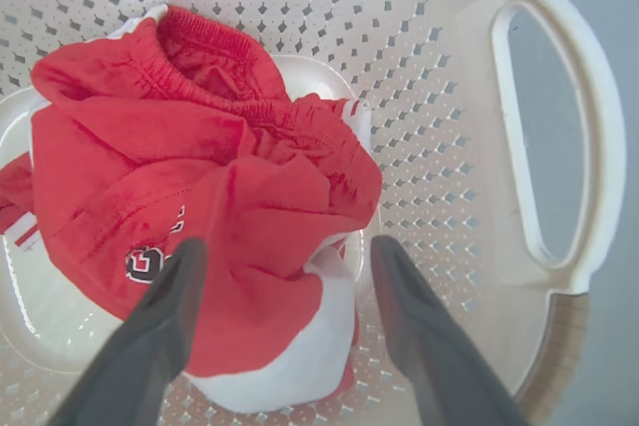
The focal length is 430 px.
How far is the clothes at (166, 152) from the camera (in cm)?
21.2
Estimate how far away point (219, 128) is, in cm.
21.5
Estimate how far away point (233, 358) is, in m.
0.169
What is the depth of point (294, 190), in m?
0.190
